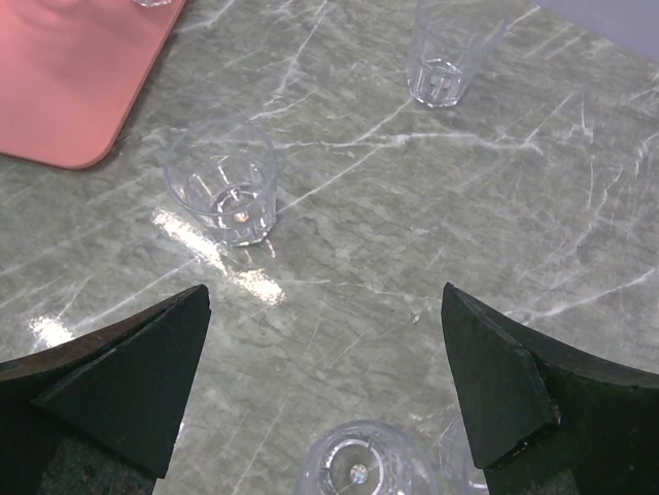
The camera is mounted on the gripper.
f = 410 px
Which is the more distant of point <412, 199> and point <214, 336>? Point <412, 199>.
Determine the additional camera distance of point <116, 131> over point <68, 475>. 32.2cm.
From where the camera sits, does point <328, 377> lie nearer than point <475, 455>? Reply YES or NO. NO.
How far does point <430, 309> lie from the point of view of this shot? 36.1cm.
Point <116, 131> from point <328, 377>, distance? 31.3cm.
